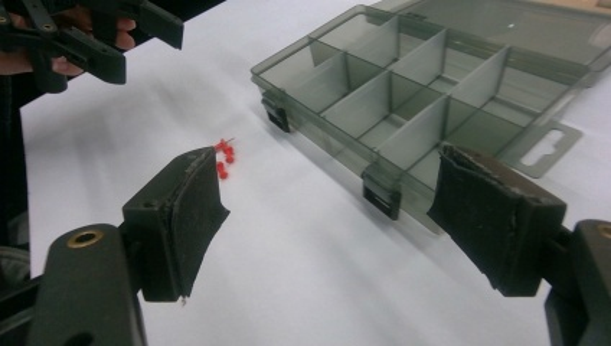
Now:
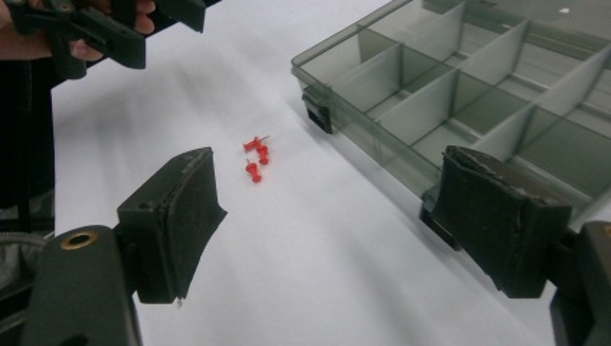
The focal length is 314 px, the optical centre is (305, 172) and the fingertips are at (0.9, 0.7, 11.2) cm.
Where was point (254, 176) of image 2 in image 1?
[221, 173]
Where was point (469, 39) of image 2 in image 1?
[405, 47]
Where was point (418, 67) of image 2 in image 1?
[361, 71]
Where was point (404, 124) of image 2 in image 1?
[349, 120]
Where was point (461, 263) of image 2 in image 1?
[399, 230]
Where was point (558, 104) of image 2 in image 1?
[470, 96]
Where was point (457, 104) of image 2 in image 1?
[395, 101]
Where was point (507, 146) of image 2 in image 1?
[433, 133]
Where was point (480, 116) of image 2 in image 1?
[413, 109]
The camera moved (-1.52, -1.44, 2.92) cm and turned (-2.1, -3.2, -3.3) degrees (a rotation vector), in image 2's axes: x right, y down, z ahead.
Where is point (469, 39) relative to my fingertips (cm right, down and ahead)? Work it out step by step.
Same point in image 1: (405, 47)
Lens distortion: small
Corrected for the turn = (405, 47) rotated by (2.1, 3.2, 3.3) degrees = (434, 37)
Shift in x = 434 - 469 = -35 px
Pixels from centre = 434 - 305 = 129 px
Depth = (focal length * move right - pixels from centre * move ahead) / shift = (314 * (-1.52) - 129 * 2.92) / (-35) = (-477.28 - 376.68) / (-35) = -853.96 / (-35) = 24.4 cm
Right of the camera ≈ 12.9 cm
Down from the camera ≈ -10.4 cm
From the fingertips = (right, down, depth) - fingertips = (12.9, -10.4, 24.4) - (0.9, 0.7, 11.2) = (12.0, -11.1, 13.2) cm
Is that point where the fingertips would close? no
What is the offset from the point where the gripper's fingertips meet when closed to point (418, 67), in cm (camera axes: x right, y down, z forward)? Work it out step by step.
Same point in image 1: (361, 71)
Lens distortion: small
Corrected for the turn = (361, 71) rotated by (2.1, 3.2, 3.3) degrees = (386, 61)
Shift in x = 386 - 418 = -32 px
Pixels from centre = 386 - 305 = 81 px
Depth = (focal length * move right - pixels from centre * move ahead) / shift = (314 * (-1.52) - 81 * 2.92) / (-32) = (-477.28 - 236.52) / (-32) = -713.8 / (-32) = 22.3 cm
Right of the camera = (x - centre x) * depth / focal length = (418 - 305) * 22.3 / 314 = 8.0 cm
Down from the camera = (y - centre y) * depth / focal length = (67 - 172) * 22.3 / 314 = -7.5 cm
From the fingertips = (right, down, depth) - fingertips = (8.0, -7.5, 22.3) - (0.9, 0.7, 11.2) = (7.1, -8.2, 11.1) cm
Is that point where the fingertips would close? no
